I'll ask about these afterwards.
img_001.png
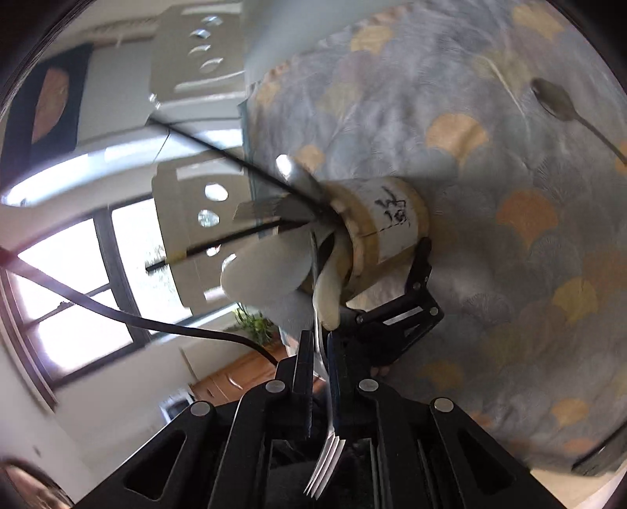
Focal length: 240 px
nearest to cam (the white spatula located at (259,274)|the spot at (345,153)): The white spatula located at (259,274).
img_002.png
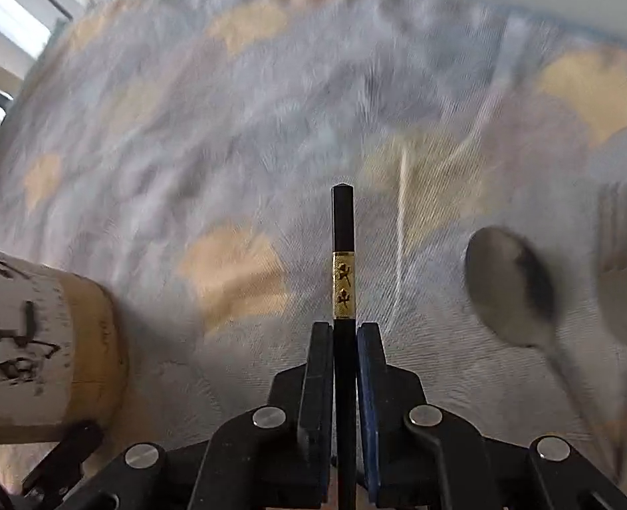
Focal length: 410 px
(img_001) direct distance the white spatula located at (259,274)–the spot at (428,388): 274 mm.
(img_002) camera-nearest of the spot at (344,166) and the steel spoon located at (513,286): The steel spoon located at (513,286).
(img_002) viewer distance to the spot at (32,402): 132 mm.
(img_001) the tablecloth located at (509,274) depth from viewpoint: 168 mm.
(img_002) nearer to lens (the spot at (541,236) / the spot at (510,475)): The spot at (510,475).
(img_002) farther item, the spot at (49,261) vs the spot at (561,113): The spot at (49,261).
